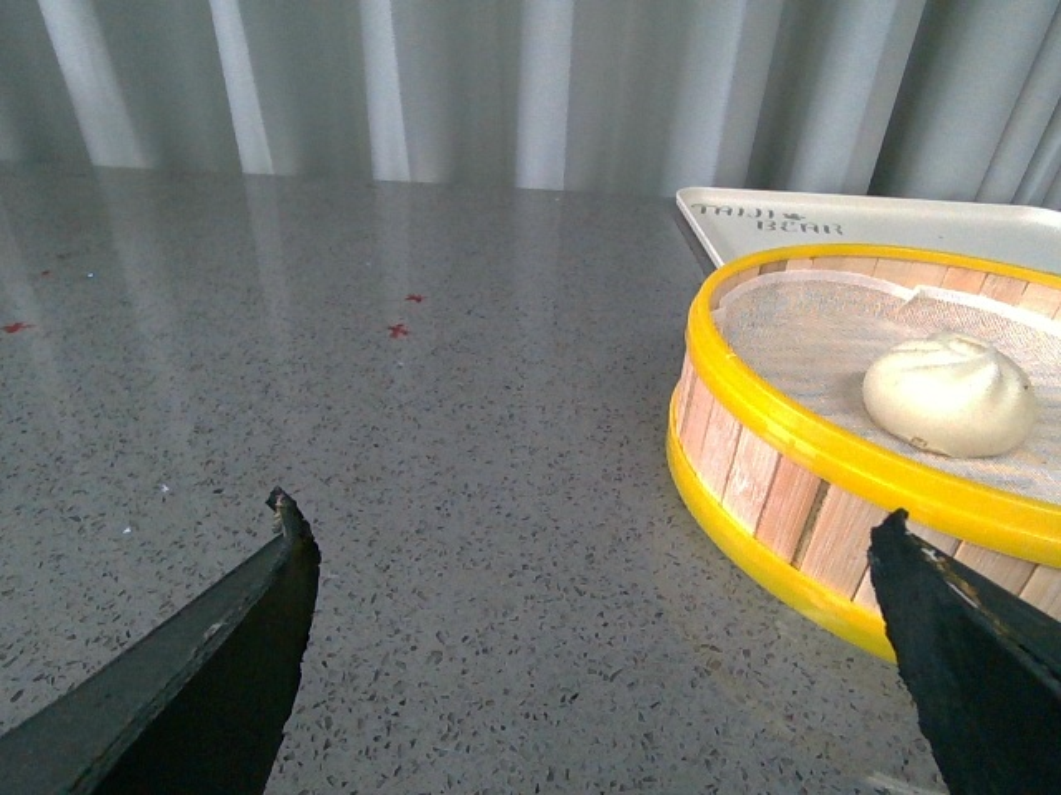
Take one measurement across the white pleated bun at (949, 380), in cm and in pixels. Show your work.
Real span ~ 5.0 cm
Edges: (949, 333), (949, 454)
Span in pixels = 454 - 333 = 121 px
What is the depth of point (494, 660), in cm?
20.3
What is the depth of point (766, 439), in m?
0.215
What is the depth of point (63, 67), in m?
0.625
